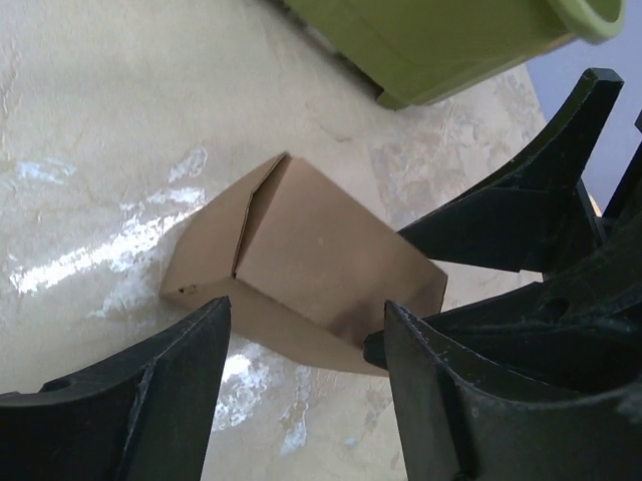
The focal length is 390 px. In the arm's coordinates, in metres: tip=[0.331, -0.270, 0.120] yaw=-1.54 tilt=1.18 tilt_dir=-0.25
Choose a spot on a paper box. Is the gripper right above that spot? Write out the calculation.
Paper box: at (306, 265)
Spot straight below the gripper: (298, 309)
Offset right in the image ≈ 0.003 m
Offset up in the image ≈ 0.018 m
Image right, in the arm's axes = (cos(yaw), sin(yaw)) = (cos(-1.54), sin(-1.54)) = (0.031, -1.000)
Image up, in the arm's axes = (-sin(yaw), cos(yaw)) = (1.000, 0.031)
Move = offset right × image right + offset up × image up = 0.003 × (0.031, -1.000) + 0.018 × (1.000, 0.031) = (0.018, -0.002) m
Goal = tip + move = (0.331, -0.270) + (0.018, -0.002) = (0.349, -0.272) m
Distance to move = √(0.018² + (-0.002)²) = 0.018 m
Lined up (within 0.02 m)? 0.018 < 0.02, so yes
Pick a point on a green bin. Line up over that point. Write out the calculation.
Green bin: at (424, 50)
Spot straight below the gripper: (298, 309)
Offset right in the image ≈ 0.112 m
Offset up in the image ≈ 0.189 m
Image right, in the arm's axes = (cos(yaw), sin(yaw)) = (cos(-1.54), sin(-1.54)) = (0.031, -1.000)
Image up, in the arm's axes = (-sin(yaw), cos(yaw)) = (1.000, 0.031)
Move = offset right × image right + offset up × image up = 0.112 × (0.031, -1.000) + 0.189 × (1.000, 0.031) = (0.192, -0.106) m
Goal = tip + move = (0.331, -0.270) + (0.192, -0.106) = (0.523, -0.376) m
Distance to move = √(0.192² + (-0.106)²) = 0.219 m
Lined up before the move (within 0.02 m)? 0.219 ≥ 0.02, so no
